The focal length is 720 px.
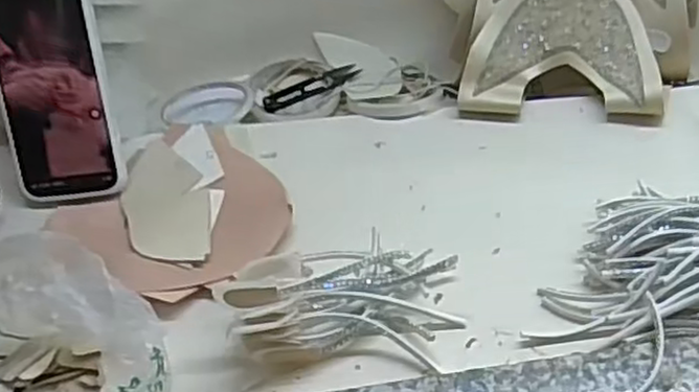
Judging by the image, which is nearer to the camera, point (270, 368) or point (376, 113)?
point (270, 368)

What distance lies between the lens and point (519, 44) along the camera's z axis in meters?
0.671

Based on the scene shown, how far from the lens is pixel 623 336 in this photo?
450mm

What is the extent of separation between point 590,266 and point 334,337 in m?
0.191

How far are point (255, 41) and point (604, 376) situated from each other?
50.7 centimetres

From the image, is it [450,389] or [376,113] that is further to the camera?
[376,113]

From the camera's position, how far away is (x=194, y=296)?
548 millimetres

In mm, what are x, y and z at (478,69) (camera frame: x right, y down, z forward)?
(121, -115, 666)

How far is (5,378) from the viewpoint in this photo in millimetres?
507

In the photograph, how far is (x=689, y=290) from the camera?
45.4 cm

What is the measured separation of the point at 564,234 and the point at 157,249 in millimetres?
309

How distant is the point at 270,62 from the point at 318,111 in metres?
0.081

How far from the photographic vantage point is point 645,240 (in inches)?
19.30

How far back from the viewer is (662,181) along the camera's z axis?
57.0 centimetres

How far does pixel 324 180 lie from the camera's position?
24.68 inches

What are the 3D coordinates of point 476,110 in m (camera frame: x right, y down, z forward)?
(0.119, -0.078, 0.667)

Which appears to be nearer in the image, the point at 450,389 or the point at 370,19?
the point at 450,389

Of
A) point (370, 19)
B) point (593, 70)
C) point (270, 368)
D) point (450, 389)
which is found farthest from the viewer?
point (370, 19)

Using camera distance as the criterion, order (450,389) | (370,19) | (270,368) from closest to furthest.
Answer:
(450,389) < (270,368) < (370,19)

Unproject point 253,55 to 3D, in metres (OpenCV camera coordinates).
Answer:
(-0.088, -0.136, 0.781)

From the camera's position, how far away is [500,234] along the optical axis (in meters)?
0.558

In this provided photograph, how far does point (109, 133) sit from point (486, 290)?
334mm

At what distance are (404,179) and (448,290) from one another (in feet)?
0.432
